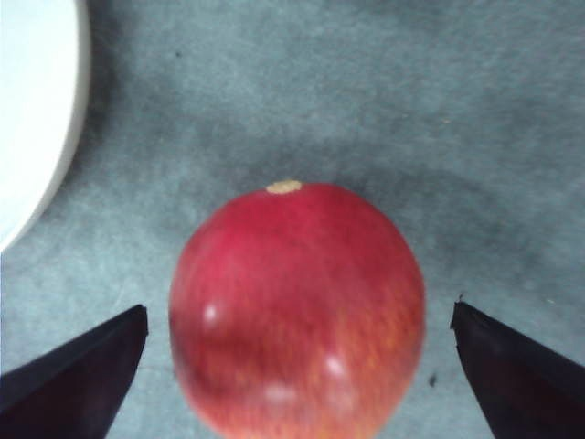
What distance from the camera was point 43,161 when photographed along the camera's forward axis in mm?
174

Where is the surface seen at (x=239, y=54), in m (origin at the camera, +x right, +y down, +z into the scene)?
(-0.024, -0.064, 0.162)

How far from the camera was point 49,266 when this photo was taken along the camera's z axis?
187 millimetres

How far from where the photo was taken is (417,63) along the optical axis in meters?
0.151

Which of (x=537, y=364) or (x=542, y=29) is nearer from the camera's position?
(x=537, y=364)

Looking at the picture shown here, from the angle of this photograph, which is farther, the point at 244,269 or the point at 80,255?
the point at 80,255

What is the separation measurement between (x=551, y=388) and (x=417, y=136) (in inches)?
3.89

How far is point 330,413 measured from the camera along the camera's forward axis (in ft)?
0.312

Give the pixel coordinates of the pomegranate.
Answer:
[297,306]

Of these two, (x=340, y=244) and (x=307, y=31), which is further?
(x=307, y=31)

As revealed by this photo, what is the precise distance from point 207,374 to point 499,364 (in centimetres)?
6.6

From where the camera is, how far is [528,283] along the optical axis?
155mm

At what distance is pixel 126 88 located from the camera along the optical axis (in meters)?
0.171

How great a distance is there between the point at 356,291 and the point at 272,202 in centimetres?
3.4

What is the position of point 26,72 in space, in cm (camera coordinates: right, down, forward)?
(-11.5, -6.1, 17.4)

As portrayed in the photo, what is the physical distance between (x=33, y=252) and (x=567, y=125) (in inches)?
8.82

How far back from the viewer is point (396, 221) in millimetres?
159

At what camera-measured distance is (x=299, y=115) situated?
0.161m
